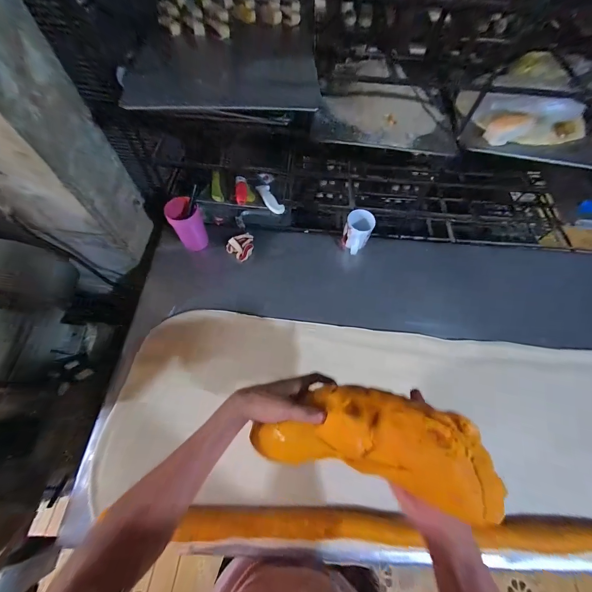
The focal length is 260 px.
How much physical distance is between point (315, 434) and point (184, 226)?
2.077 ft

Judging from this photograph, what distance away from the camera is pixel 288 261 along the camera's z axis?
2.967 ft

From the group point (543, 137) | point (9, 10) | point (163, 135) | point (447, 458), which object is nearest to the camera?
point (447, 458)

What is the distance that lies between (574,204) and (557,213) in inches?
2.02

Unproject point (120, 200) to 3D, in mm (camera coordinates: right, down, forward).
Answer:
(-509, -275, 755)

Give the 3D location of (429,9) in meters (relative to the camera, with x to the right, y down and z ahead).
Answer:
(0.398, -0.851, 0.775)

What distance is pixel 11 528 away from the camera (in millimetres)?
594

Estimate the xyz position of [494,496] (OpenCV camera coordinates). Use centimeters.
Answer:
(20.8, 21.1, 27.4)

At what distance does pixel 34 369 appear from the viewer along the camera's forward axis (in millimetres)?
579

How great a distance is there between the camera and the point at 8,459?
57.9 cm

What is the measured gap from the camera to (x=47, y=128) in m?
0.522

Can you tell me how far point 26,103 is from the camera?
1.578ft

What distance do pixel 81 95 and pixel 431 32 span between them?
39.19 inches

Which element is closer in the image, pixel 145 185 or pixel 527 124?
pixel 527 124

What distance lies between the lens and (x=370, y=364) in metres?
0.829

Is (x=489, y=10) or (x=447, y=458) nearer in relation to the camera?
(x=447, y=458)

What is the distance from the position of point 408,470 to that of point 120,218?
0.909 m

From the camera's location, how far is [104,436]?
0.568 meters

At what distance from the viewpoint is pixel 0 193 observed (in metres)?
0.551

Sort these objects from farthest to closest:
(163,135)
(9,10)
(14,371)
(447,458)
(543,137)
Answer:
1. (163,135)
2. (543,137)
3. (14,371)
4. (9,10)
5. (447,458)

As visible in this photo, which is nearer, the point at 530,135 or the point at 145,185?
the point at 530,135

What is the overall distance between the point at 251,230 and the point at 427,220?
0.701 meters

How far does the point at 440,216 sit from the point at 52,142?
3.827 feet
